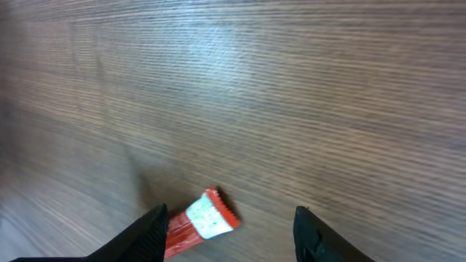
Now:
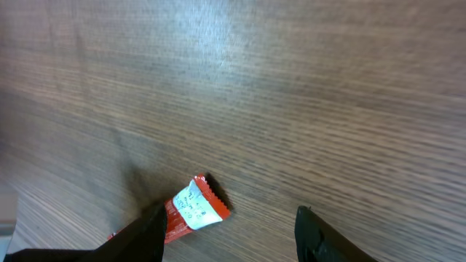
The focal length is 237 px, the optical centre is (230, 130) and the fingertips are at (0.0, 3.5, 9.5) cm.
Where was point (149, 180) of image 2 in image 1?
[162, 192]
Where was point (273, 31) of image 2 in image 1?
[276, 62]
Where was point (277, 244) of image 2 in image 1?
[282, 252]
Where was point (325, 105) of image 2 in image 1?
[323, 127]
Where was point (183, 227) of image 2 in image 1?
[196, 237]
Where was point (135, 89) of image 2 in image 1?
[150, 109]
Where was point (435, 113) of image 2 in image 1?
[418, 135]
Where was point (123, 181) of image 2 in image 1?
[137, 194]
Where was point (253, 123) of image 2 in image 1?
[259, 142]
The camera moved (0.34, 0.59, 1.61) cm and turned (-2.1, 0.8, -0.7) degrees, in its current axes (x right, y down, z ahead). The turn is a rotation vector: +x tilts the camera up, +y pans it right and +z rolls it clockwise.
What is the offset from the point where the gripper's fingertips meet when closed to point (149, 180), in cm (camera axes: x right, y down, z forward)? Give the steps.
Same point in image 1: (162, 192)
Lens distortion: small
Without the rotation = (162, 192) rotated by (2.1, -0.8, 0.7) degrees = (158, 182)
Disparity in x = 158 − 149 = 9 px, too small to triangulate
Depth by eye ≈ 19.1 cm
Right of the camera = (x − centre x) × depth / focal length = (149 − 230) × 19.1 / 237 = -6.5 cm
Down from the camera = (y − centre y) × depth / focal length = (180 − 130) × 19.1 / 237 = 4.0 cm
From the fingertips = (right, down, depth) − fingertips = (-6.5, 4.0, 19.1) − (0.0, 3.5, 9.5) = (-6.5, 0.5, 9.6) cm
If I closed now, would that point be between the fingertips? no
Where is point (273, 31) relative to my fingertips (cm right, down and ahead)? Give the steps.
Same point in image 1: (276, 62)
Lens distortion: small
Without the rotation = (276, 62) rotated by (2.1, -0.8, 0.7) degrees = (274, 53)
Disparity in y = 53 − 31 = 22 px
Pixels from centre = 53 − 130 = -77 px
Depth = (focal length × move down − pixels from centre × move ahead) / disparity = (237 × 0.59 − (-77) × 1.61) / 22 = (139.83 − (-123.97)) / 22 = 263.8 / 22 = 12.0 cm
Right of the camera = (x − centre x) × depth / focal length = (273 − 230) × 12.0 / 237 = 2.2 cm
Down from the camera = (y − centre y) × depth / focal length = (31 − 130) × 12.0 / 237 = -5.0 cm
From the fingertips = (right, down, depth) − fingertips = (2.2, -5.0, 12.0) − (0.0, 3.5, 9.5) = (2.2, -8.5, 2.5) cm
If I closed now, would that point be between the fingertips? no
